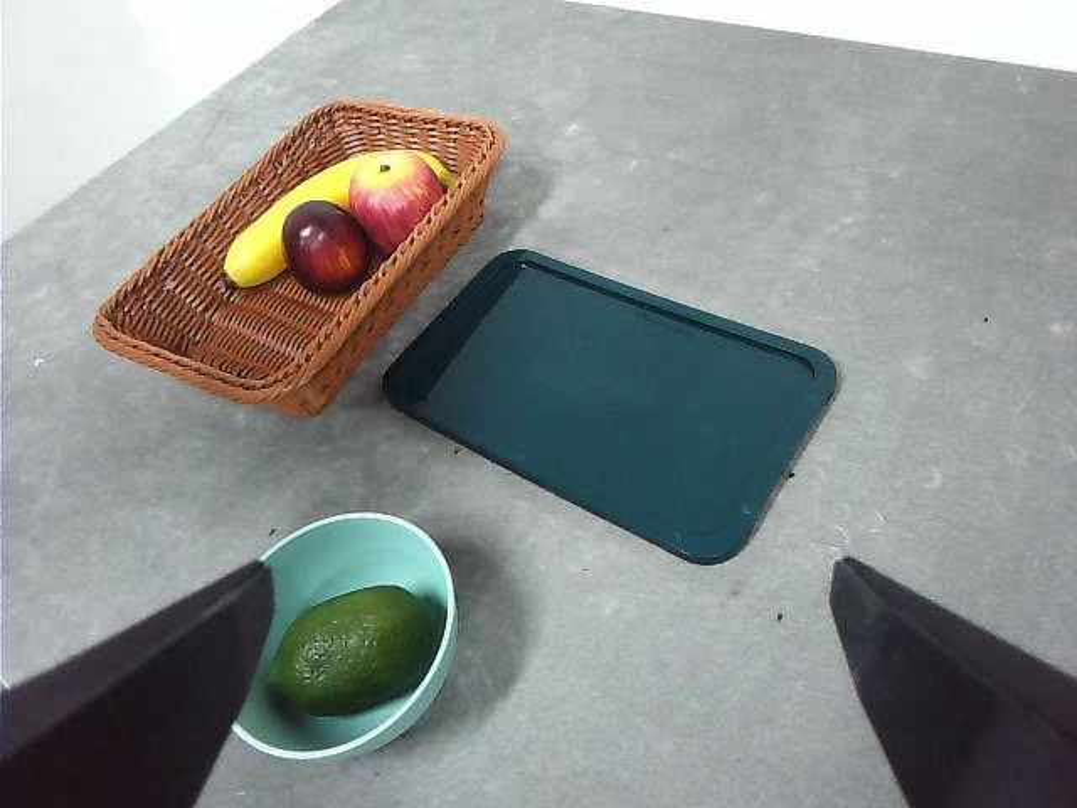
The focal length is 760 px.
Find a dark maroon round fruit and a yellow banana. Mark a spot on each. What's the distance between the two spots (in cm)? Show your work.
Dark maroon round fruit: at (327, 248), depth ≈ 53.9 cm
Yellow banana: at (256, 260), depth ≈ 56.8 cm
Offset across the image ≈ 6.1 cm
Depth offset = 56.8 - 53.9 = 2.9 cm
Total distance = sqrt(offset across the image^2 + depth offset^2) = sqrt(6.1^2 + 2.9^2) = 6.8 cm
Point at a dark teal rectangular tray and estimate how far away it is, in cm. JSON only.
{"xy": [663, 413], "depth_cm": 46.9}
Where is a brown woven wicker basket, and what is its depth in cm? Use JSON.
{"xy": [278, 344], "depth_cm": 55.5}
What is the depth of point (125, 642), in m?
0.094
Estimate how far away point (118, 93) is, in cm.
76.7
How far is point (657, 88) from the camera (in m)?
0.698
